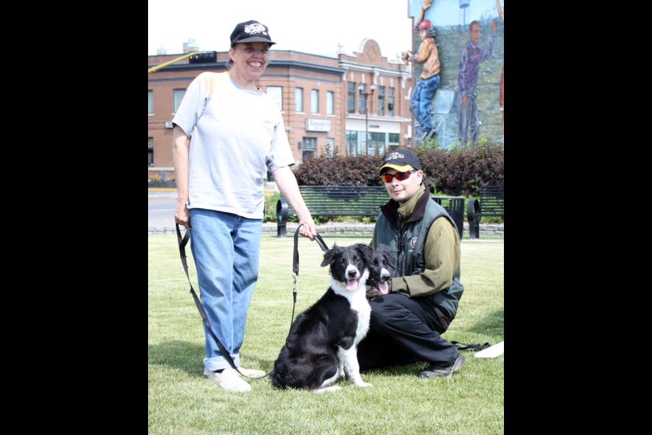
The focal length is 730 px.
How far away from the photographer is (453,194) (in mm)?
22328

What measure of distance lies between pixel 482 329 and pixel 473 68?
44071 mm

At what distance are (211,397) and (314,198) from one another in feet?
47.2

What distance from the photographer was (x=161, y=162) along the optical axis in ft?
183

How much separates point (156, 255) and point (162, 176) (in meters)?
42.3

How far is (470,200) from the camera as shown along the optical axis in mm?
17516

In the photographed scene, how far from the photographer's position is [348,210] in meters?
18.9

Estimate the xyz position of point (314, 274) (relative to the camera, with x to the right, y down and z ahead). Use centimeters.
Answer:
(-17, 89, 1139)

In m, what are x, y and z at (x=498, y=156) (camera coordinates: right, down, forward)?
(5.18, -1.82, 21.97)

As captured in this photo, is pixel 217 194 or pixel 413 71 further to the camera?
pixel 413 71

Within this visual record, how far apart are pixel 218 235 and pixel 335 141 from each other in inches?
2176

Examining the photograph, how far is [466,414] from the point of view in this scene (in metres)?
4.55

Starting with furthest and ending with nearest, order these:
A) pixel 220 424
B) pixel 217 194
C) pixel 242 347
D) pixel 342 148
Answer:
pixel 342 148 > pixel 242 347 > pixel 217 194 > pixel 220 424

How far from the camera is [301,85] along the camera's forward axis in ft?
187

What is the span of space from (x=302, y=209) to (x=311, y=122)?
2072 inches

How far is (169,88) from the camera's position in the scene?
55.2m

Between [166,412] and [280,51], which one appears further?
[280,51]

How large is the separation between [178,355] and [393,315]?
208cm

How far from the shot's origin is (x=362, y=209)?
19.0 meters

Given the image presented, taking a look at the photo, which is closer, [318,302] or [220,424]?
[220,424]

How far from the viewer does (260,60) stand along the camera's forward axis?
5.18 meters

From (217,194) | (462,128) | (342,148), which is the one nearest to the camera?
(217,194)

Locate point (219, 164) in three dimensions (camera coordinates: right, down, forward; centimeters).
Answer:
(-76, -38, 520)
